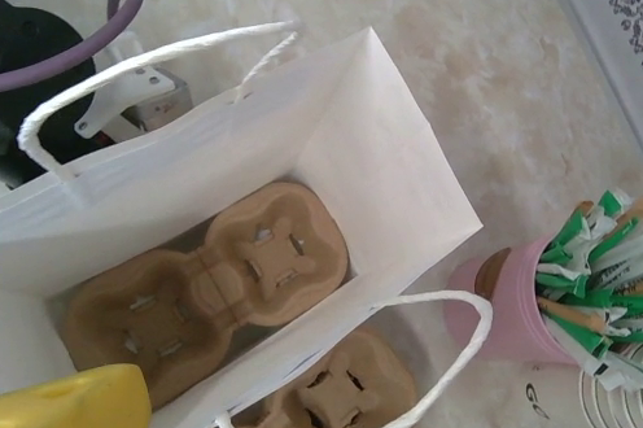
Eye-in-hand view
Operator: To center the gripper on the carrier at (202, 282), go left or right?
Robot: Left, I think.
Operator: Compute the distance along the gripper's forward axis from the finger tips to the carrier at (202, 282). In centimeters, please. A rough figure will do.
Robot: 25 cm in the pointing direction.
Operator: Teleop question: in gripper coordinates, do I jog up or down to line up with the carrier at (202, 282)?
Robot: Move down.
